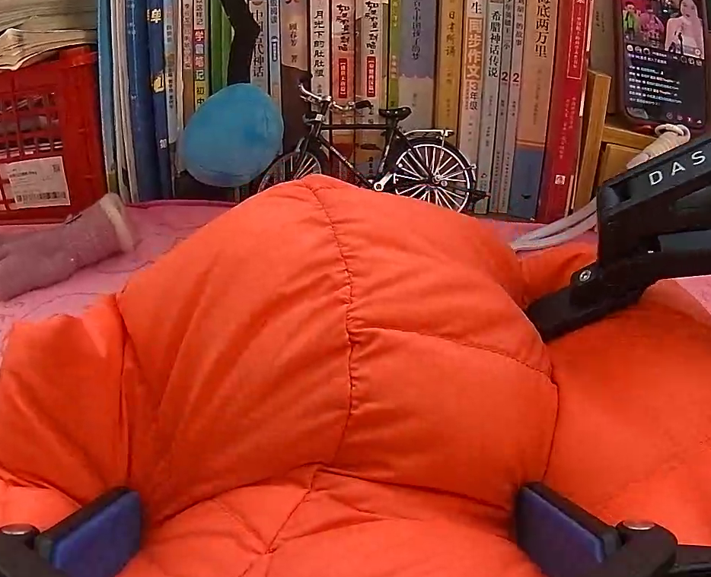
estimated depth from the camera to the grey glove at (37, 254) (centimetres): 32.2
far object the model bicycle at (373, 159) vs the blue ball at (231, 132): model bicycle
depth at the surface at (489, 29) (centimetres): 38.1
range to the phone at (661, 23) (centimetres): 35.3
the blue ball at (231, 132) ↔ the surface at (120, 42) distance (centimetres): 11.7
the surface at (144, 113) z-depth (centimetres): 40.0
